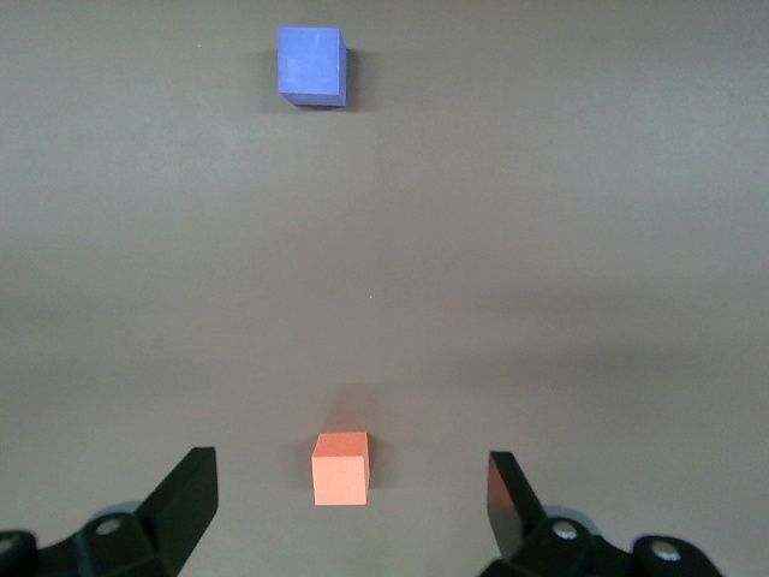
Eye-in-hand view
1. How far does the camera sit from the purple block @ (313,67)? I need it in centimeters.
44.8cm.
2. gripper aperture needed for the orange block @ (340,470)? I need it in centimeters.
6.7cm.
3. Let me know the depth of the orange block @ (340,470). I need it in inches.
21.3in.
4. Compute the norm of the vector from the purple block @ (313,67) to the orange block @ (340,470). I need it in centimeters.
43.7cm.
